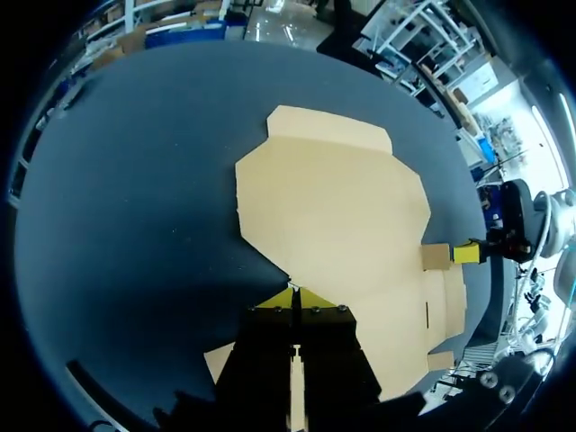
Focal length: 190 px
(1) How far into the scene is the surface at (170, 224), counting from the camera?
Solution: Roughly 0.132 metres.
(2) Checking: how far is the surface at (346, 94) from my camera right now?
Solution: Roughly 0.260 metres.
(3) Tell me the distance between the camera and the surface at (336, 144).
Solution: Roughly 0.213 metres.
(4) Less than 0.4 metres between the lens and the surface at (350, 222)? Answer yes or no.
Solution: Yes.
